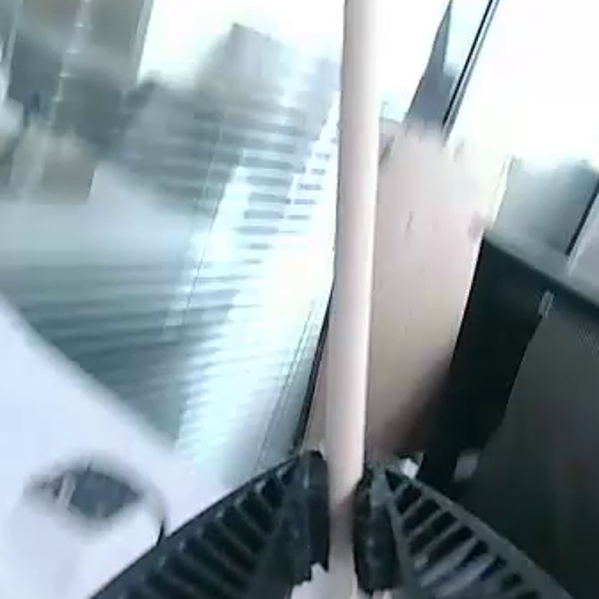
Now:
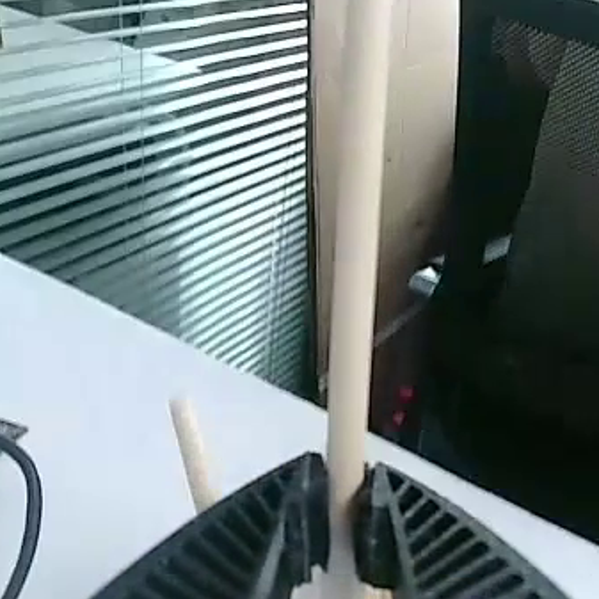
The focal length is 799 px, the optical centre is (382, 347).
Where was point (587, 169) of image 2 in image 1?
[558, 411]
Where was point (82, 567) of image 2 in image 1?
out of view
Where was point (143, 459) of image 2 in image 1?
hidden
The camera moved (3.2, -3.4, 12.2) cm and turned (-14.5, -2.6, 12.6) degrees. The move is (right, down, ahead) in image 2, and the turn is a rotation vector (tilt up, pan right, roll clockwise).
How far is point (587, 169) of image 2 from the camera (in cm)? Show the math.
Match in image 1: (558, 411)
Lens distortion: small
With the camera's turn undone = (558, 411) rotated by (14.5, 2.6, -12.6) degrees = (587, 163)
Parallax in y = 163 − 169 = -6 px, too small to triangulate
Estimated depth ≈ 69.6 cm
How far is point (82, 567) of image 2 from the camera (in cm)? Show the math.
Match in image 1: out of view, so can't triangulate
Estimated depth ≈ 39.1 cm
